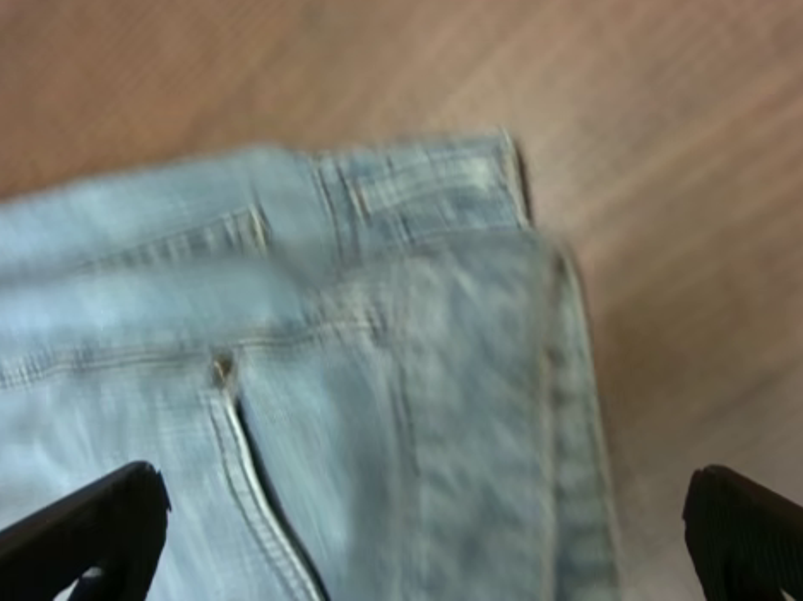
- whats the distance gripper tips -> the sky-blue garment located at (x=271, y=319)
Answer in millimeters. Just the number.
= 128
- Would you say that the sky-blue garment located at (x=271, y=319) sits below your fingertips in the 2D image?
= no
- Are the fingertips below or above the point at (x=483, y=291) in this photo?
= below
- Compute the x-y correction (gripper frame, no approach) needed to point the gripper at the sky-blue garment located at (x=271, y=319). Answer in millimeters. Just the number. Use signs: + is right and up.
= (-58, -24)
